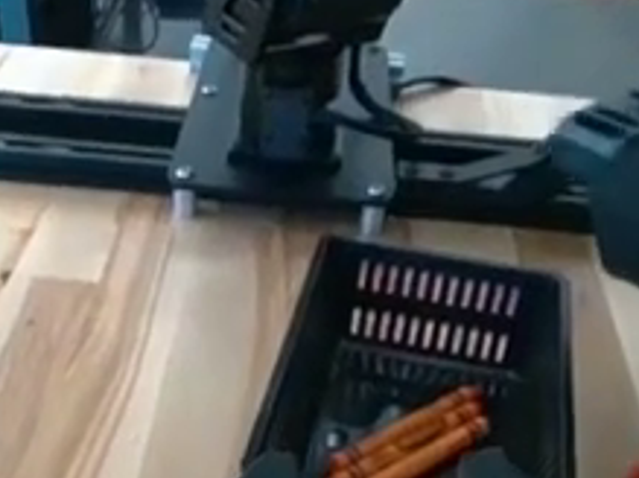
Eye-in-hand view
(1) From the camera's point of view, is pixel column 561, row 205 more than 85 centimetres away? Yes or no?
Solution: no
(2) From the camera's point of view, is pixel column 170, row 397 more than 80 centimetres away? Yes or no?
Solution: no
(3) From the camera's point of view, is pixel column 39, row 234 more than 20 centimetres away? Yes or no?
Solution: yes
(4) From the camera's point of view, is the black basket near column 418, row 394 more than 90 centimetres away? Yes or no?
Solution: no
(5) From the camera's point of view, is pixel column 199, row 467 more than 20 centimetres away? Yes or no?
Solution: yes
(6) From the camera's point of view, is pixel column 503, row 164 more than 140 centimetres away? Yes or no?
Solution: no
